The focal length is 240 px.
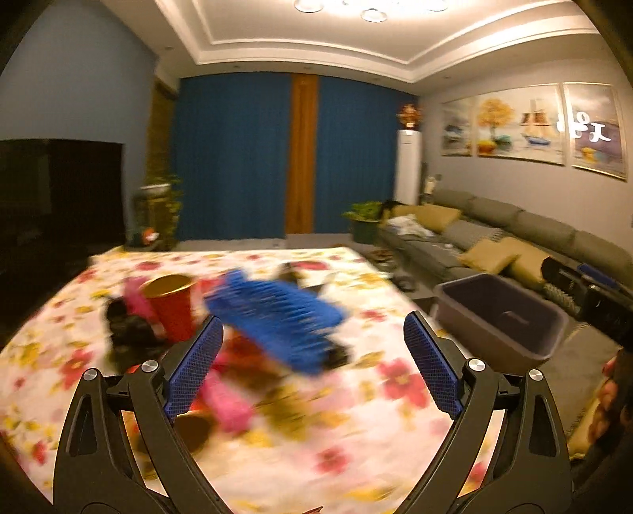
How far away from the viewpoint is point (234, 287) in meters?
0.255

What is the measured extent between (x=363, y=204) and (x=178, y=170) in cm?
264.2

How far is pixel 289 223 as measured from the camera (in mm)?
3349

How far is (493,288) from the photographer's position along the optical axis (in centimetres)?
41.6

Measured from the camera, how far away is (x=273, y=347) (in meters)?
0.202

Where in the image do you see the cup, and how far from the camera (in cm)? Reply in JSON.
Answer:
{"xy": [172, 308], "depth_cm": 25.6}

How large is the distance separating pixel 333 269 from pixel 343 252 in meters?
0.130

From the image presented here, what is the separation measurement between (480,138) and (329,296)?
285.6 centimetres

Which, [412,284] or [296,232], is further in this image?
[296,232]

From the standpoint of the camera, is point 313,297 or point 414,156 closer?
point 313,297

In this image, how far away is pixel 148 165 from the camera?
212.9 centimetres

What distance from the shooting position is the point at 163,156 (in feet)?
8.397

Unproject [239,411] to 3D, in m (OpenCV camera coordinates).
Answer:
(-0.069, 0.150, 0.184)

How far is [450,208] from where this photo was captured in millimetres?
2441

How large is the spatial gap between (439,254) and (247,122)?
2.814 m

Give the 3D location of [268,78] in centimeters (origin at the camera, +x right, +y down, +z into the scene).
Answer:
(-62.8, -241.5, 268.0)

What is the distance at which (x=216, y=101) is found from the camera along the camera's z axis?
264.4cm

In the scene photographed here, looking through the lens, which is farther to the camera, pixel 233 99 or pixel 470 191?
pixel 233 99
